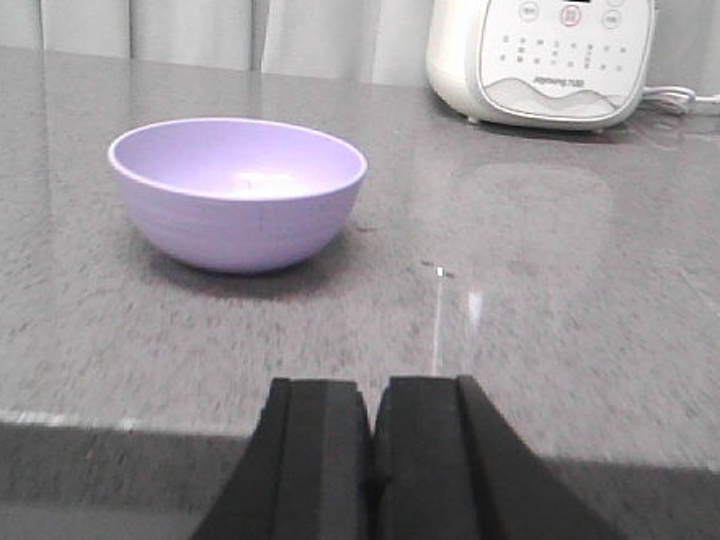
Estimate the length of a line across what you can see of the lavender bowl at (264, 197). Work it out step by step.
Actual span: about 11.5 cm
Edge pixels: (118, 184), (351, 206)
Span in the image = sqrt((351 - 118)^2 + (206 - 184)^2) = 234 px
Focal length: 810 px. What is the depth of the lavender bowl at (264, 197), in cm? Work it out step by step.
Distance = focal length * actual span / span in the image = 810 * 11.5 / 234 = 39.8 cm
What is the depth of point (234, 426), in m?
0.31
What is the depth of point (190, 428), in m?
0.31
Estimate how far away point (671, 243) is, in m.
0.54
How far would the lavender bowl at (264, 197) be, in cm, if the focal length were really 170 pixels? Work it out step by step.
Distance = focal length * actual span / span in the image = 170 * 11.5 / 234 = 8.4 cm
